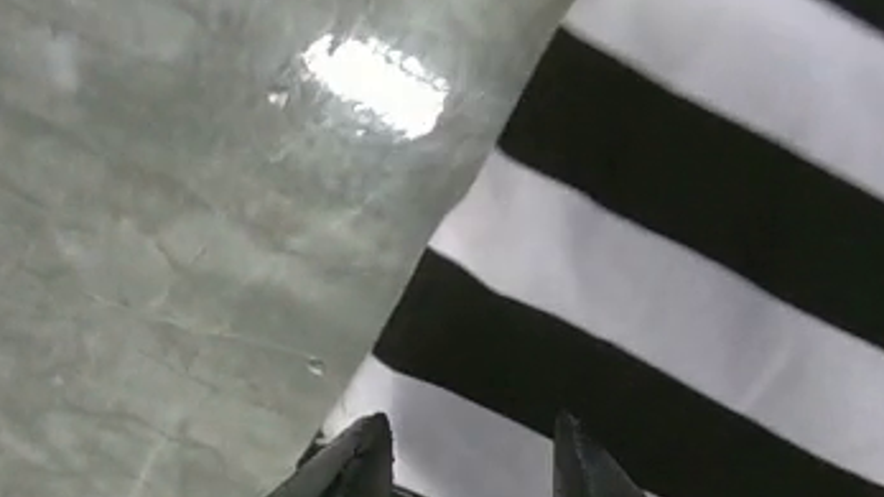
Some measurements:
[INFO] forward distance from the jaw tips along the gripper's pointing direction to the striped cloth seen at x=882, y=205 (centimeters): 2.4
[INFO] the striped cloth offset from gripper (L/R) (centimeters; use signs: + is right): 6.0
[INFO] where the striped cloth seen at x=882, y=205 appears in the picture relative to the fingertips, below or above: above
